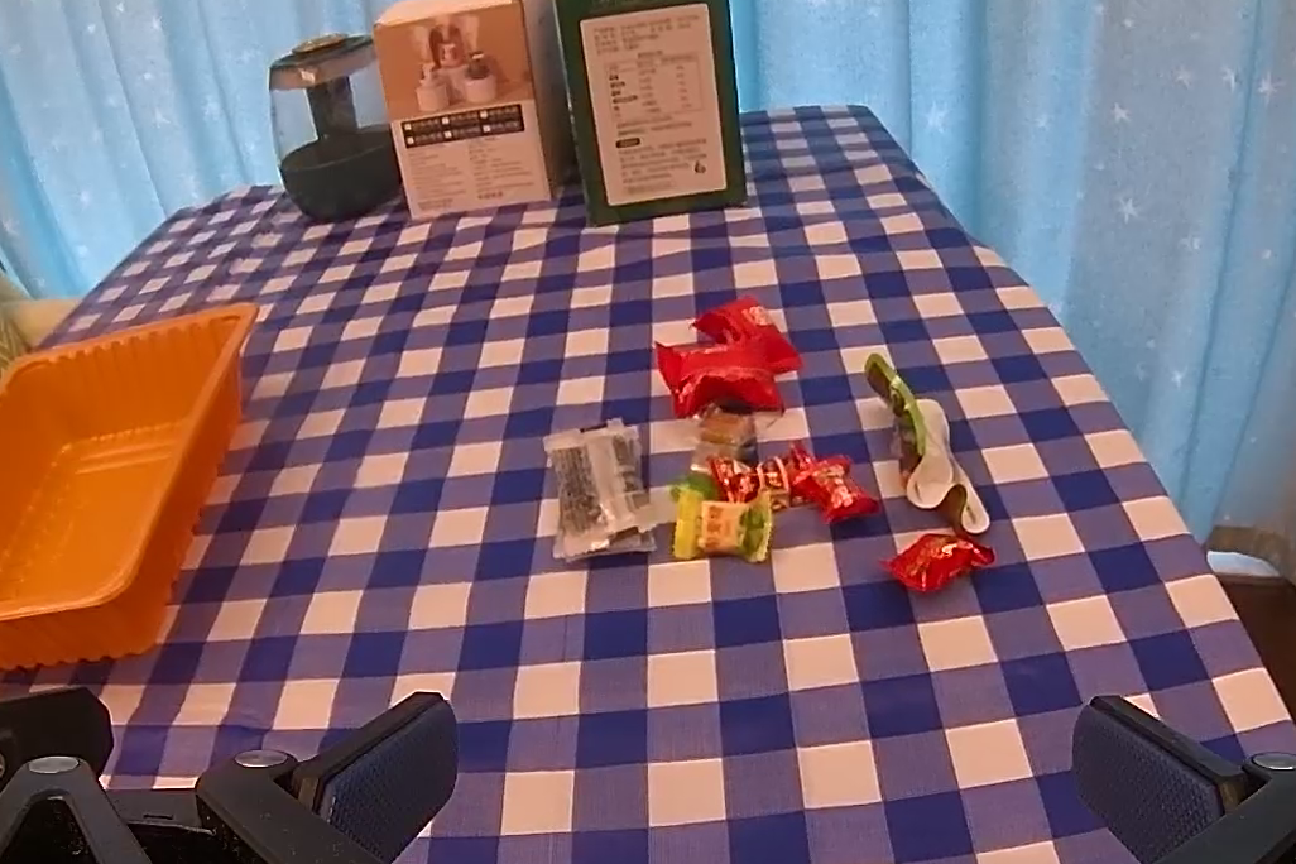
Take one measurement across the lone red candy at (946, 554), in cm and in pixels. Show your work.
True size: about 3.8 cm
Opposite edges: (896, 581), (974, 540)
Size in pixels = sqrt((974 - 896)^2 + (581 - 540)^2) = 88 px
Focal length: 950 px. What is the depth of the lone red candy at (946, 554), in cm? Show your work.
Depth = focal length * true size / size in pixels = 950 * 3.8 / 88 = 41.0 cm
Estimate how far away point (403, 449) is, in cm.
51.6
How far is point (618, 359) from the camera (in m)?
0.571
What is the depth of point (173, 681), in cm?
38.3
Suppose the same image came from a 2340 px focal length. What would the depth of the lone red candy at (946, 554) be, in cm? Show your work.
Depth = focal length * true size / size in pixels = 2340 * 3.8 / 88 = 101.0 cm
